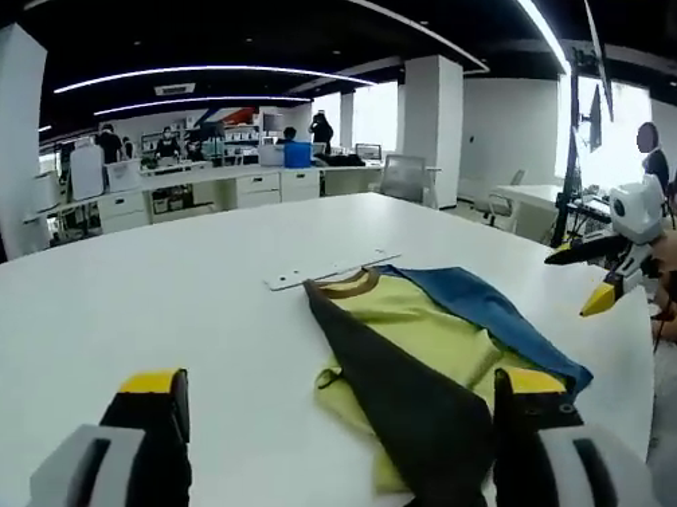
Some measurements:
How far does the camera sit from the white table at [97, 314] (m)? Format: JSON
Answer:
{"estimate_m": 0.33}
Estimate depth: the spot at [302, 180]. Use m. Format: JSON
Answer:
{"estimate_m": 2.43}
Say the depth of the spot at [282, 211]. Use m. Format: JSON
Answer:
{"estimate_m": 0.95}
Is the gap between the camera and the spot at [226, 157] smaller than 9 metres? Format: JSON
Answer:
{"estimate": true}
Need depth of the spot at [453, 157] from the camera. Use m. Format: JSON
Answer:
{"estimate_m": 4.07}
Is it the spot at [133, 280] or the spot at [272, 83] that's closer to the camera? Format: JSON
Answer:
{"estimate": "spot at [133, 280]"}
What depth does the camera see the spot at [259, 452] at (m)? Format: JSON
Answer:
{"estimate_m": 0.19}
